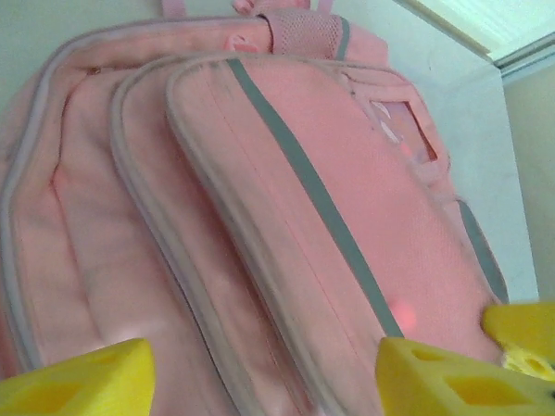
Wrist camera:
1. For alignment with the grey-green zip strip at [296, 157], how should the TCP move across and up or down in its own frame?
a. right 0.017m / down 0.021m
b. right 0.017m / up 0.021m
b
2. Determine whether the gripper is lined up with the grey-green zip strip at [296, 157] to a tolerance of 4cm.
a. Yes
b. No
a
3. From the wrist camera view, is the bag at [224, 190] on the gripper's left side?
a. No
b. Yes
b
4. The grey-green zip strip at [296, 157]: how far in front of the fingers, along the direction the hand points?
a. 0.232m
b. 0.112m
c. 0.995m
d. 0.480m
b
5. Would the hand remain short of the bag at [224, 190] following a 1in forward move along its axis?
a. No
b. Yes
b
